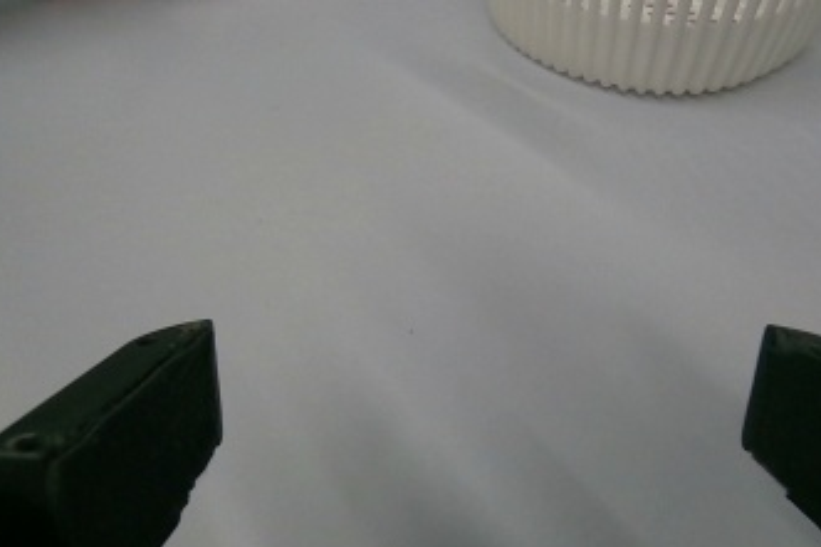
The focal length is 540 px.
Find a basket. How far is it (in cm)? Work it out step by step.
Position in the image: (661, 40)
Edges: (518, 48), (804, 48)
Apparent size = 804 − 518 = 286 px
Real size ≈ 11.4 cm
Distance = focal length × real size / apparent size = 540 × 11.4 / 286 = 21.5 cm
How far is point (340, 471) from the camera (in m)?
0.14
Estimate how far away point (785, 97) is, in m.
0.21
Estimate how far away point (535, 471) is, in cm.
13.8
